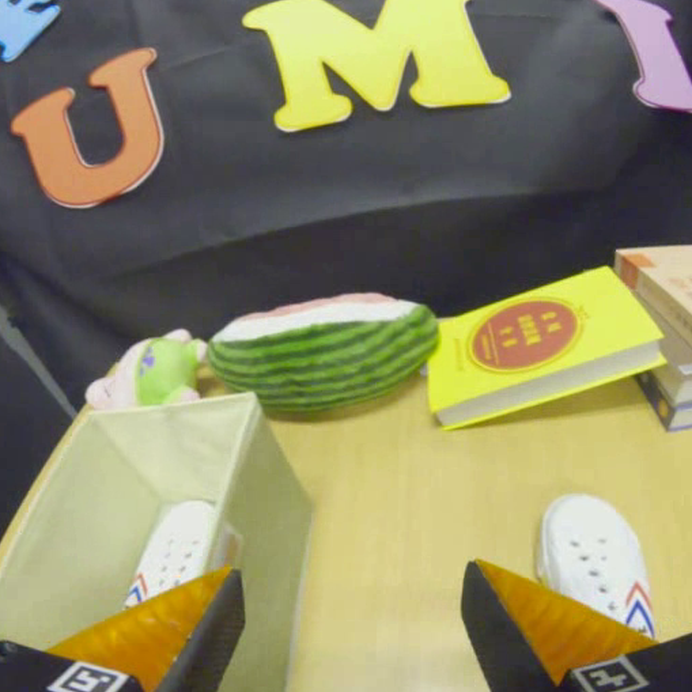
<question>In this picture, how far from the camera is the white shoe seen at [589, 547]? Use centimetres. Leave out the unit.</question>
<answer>28.3</answer>
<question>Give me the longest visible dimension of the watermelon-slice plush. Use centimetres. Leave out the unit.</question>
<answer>27.2</answer>
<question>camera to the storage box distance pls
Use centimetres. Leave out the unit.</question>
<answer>40.4</answer>
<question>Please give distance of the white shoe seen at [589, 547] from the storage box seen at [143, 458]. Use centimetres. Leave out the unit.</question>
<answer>41.6</answer>
